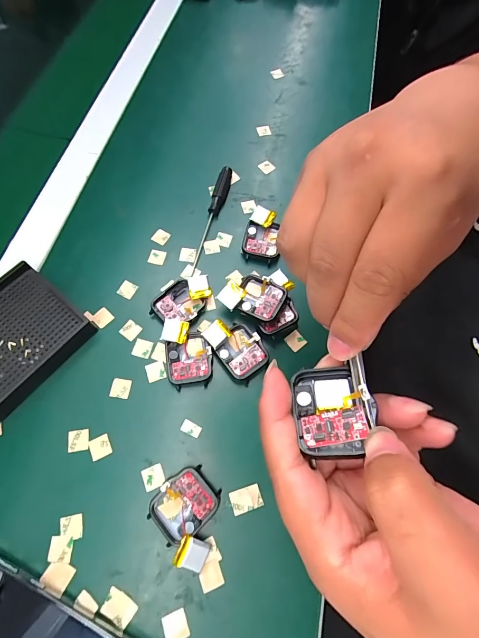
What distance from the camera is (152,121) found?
422 mm

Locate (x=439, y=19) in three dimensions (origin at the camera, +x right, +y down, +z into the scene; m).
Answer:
(0.409, -0.615, 0.670)

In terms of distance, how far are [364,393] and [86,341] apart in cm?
23.6

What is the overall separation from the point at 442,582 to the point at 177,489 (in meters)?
0.183

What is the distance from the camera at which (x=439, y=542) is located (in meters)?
0.115

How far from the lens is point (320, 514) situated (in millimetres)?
148

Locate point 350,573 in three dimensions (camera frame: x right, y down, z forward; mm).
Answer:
(42, 97, 139)

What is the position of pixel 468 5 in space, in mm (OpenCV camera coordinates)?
(440, -606, 631)

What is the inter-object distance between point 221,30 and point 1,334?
0.502 m

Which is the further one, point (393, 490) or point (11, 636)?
point (11, 636)

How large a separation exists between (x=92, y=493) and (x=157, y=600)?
3.25 inches

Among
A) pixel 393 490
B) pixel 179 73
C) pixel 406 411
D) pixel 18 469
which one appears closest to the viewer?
pixel 393 490

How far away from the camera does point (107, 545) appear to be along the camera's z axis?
250 millimetres

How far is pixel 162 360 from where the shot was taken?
29.4 cm

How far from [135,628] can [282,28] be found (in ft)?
2.287

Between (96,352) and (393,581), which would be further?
(96,352)

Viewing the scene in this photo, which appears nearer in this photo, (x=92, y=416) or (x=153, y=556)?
(x=153, y=556)

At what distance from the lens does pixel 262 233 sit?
0.341 meters

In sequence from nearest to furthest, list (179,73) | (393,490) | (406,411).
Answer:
(393,490) < (406,411) < (179,73)

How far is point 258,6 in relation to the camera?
1.634 ft

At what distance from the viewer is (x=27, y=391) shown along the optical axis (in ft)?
0.916

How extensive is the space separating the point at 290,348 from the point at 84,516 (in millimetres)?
205

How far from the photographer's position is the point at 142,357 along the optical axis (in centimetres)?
29.5
